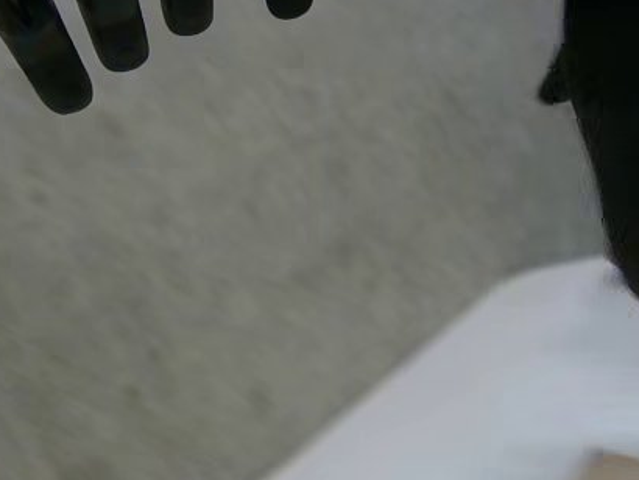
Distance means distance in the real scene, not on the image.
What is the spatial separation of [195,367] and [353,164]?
1.069 ft

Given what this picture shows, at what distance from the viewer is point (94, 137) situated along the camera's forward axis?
1.970ft

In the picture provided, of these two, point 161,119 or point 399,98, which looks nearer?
point 161,119

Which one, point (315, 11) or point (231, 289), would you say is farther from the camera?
point (315, 11)

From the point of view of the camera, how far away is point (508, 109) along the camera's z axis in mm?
983

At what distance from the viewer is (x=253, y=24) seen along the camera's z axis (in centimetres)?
73.7

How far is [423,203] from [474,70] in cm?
26.4

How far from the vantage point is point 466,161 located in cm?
90.1

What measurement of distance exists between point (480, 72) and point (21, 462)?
2.672 feet

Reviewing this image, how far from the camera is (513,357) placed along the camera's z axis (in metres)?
0.612

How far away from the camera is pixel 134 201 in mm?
610

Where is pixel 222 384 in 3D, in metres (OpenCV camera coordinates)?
(-0.100, 0.148, 0.622)

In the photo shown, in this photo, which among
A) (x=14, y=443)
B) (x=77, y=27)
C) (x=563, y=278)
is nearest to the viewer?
(x=14, y=443)

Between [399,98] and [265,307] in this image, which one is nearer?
[265,307]

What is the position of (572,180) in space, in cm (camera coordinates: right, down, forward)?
(42.7, -10.1, 104.0)

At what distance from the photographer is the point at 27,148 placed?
56.3 centimetres

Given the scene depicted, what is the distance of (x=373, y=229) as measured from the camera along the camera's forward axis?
0.776 meters

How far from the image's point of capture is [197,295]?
627mm

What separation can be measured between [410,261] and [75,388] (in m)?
0.439

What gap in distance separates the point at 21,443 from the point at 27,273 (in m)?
0.147

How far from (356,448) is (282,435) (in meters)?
0.096

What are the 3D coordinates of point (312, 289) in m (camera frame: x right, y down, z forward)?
(-0.008, 0.057, 0.706)

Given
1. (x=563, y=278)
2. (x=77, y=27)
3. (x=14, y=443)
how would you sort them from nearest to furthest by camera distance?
(x=14, y=443) → (x=77, y=27) → (x=563, y=278)
